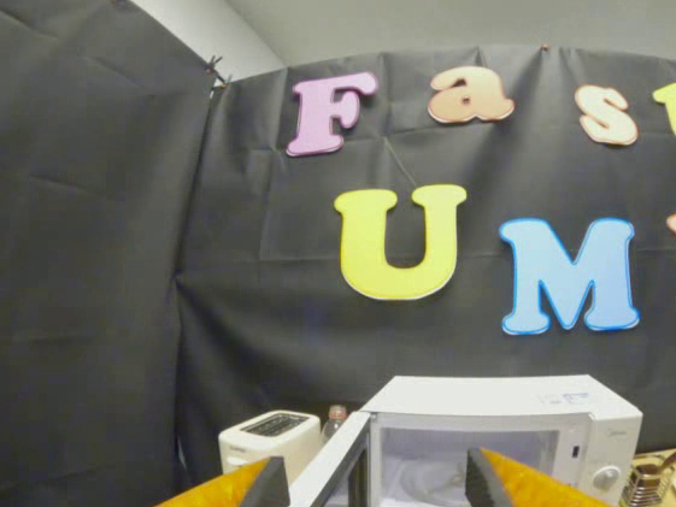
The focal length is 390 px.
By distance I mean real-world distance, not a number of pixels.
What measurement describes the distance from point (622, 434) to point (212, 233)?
1170mm

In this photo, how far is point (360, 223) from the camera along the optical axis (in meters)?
1.030

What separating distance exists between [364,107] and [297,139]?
24.6 cm

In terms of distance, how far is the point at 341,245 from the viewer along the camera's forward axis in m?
1.028

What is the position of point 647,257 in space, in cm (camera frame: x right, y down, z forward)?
(81.6, -1.0, 78.1)

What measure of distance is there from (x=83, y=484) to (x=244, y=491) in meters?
1.003

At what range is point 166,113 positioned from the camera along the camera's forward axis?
114.4cm

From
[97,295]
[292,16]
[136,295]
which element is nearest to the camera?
[97,295]

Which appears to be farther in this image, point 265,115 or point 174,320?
point 265,115

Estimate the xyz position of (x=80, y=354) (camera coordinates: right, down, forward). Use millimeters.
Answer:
(-658, 267, 780)

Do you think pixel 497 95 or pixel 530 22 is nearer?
pixel 497 95

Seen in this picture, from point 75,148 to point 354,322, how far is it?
36.82 inches

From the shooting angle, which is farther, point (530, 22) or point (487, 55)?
point (530, 22)

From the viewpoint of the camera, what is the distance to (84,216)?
85.9 centimetres

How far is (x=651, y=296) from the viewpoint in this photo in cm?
75.1

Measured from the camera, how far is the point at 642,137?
85.0 cm

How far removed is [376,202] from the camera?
103.4 centimetres

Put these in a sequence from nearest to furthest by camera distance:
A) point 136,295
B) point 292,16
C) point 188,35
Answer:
point 136,295 → point 188,35 → point 292,16

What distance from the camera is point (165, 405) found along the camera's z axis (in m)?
0.992

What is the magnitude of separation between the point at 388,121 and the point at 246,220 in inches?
21.59

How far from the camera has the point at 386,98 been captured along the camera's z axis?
3.720 feet

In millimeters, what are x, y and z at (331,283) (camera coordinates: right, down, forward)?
(-16, 89, 1004)

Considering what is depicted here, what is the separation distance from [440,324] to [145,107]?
3.811 feet
